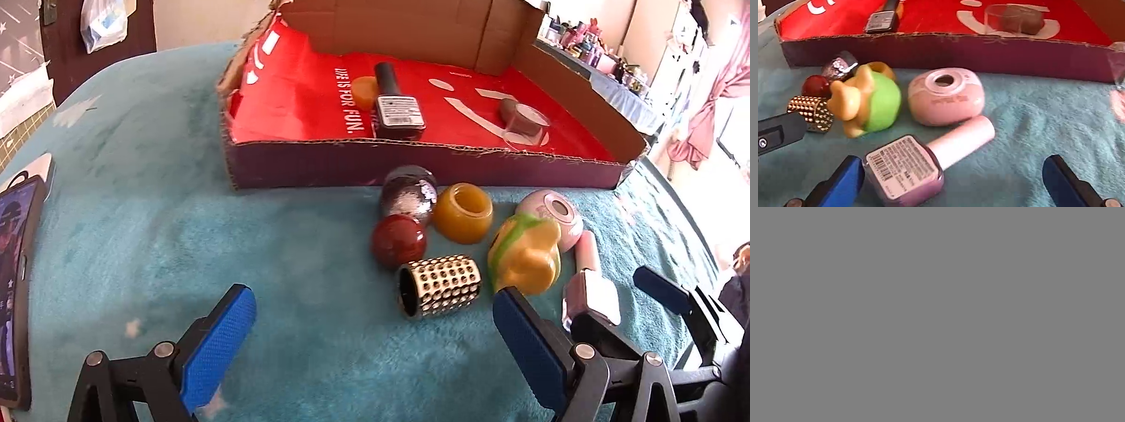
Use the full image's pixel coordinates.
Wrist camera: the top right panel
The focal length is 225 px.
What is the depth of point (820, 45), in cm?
18.1
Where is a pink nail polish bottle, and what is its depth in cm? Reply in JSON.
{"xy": [915, 165], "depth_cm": 10.1}
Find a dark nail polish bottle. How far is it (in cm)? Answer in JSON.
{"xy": [884, 14], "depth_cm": 22.8}
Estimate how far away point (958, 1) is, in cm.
32.6
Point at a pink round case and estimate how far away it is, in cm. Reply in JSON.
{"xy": [946, 95], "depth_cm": 13.8}
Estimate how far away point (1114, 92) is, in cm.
16.5
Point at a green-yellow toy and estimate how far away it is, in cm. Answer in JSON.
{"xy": [870, 101], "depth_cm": 12.4}
